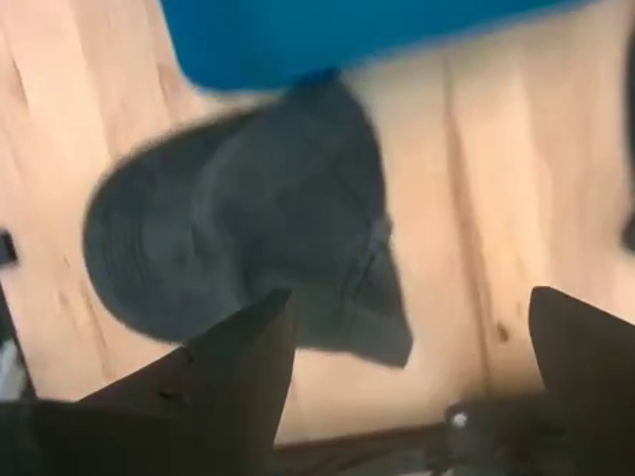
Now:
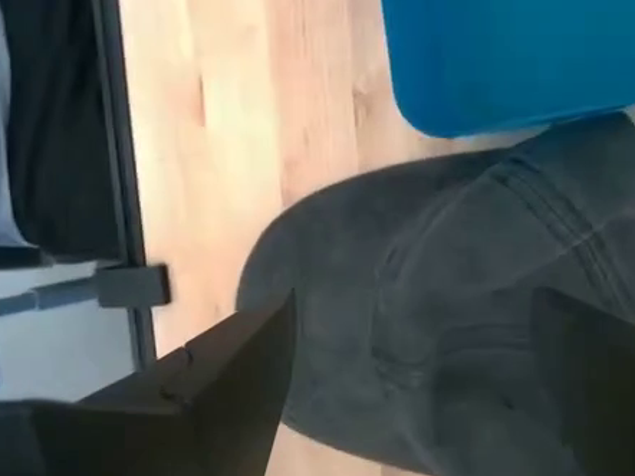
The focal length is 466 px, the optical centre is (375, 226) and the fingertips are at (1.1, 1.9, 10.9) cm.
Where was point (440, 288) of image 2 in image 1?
[238, 197]
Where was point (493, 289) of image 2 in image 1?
[277, 194]
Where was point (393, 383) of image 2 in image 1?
[214, 270]
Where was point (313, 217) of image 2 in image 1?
[139, 164]
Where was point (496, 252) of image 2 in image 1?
[272, 166]
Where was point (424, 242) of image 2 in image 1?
[224, 167]
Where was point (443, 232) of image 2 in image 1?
[235, 157]
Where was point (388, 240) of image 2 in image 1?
[195, 177]
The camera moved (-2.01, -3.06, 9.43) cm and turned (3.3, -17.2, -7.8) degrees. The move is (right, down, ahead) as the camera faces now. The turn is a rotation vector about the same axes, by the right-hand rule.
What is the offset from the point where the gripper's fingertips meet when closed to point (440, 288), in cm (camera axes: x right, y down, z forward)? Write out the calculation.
Match in image 1: (238, 197)
Lens distortion: small
Without the rotation = (238, 197) rotated by (-3.3, 17.2, 7.8) degrees = (385, 216)
Disparity in y = 216 - 288 = -72 px
Pixels from centre = 216 - 226 = -10 px
Depth = (focal length * move down - pixels from centre * move ahead) / disparity = (466 * (-3.06) - (-10) * 9.43) / (-72) = (-1425.96 - (-94.3)) / (-72) = -1331.66 / (-72) = 18.5 cm
Right of the camera = (x - centre x) * depth / focal length = (440 - 375) * 18.5 / 466 = 2.6 cm
Down from the camera = (y - centre y) * depth / focal length = (288 - 226) * 18.5 / 466 = 2.5 cm
From the fingertips = (right, down, depth) - fingertips = (2.6, 2.5, 18.5) - (1.1, 1.9, 10.9) = (1.5, 0.6, 7.6) cm
Is that point where the fingertips would close? no
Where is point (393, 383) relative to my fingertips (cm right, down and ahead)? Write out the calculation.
Match in image 1: (214, 270)
Lens distortion: small
Without the rotation = (214, 270) rotated by (-3.3, 17.2, 7.8) degrees = (353, 282)
Disparity in y = 282 - 383 = -101 px
Pixels from centre = 282 - 226 = 56 px
Depth = (focal length * move down - pixels from centre * move ahead) / disparity = (466 * (-3.06) - 56 * 9.43) / (-101) = (-1425.96 - 528.08) / (-101) = -1954.04 / (-101) = 19.3 cm
Right of the camera = (x - centre x) * depth / focal length = (393 - 375) * 19.3 / 466 = 0.7 cm
Down from the camera = (y - centre y) * depth / focal length = (383 - 226) * 19.3 / 466 = 6.5 cm
From the fingertips = (right, down, depth) - fingertips = (0.7, 6.5, 19.3) - (1.1, 1.9, 10.9) = (-0.4, 4.6, 8.4) cm
Is that point where the fingertips would close? no
